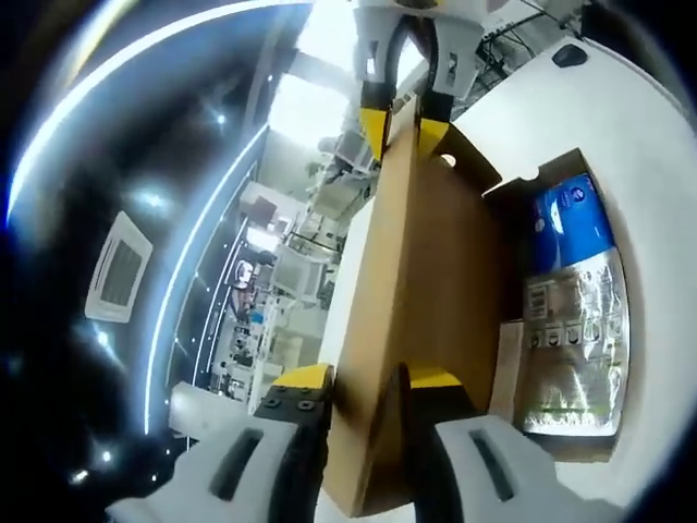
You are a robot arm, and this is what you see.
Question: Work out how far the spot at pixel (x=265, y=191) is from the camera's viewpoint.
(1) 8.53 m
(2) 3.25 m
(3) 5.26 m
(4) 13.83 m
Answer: (3) 5.26 m

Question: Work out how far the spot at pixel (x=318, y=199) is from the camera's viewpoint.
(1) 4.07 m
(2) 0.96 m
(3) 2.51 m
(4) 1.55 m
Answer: (1) 4.07 m

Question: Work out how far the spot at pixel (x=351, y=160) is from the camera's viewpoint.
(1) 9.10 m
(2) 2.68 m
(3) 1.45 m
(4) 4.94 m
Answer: (2) 2.68 m

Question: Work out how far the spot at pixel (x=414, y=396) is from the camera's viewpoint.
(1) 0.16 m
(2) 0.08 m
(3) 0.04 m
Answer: (2) 0.08 m

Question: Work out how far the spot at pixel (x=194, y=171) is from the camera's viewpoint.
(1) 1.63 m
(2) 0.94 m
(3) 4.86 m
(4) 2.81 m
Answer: (4) 2.81 m

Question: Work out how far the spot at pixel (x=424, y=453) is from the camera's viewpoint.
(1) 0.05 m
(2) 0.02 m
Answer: (1) 0.05 m

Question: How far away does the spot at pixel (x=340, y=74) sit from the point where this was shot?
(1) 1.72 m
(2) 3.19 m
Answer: (2) 3.19 m

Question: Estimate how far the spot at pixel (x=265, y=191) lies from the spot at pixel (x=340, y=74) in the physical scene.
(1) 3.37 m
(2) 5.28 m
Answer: (1) 3.37 m

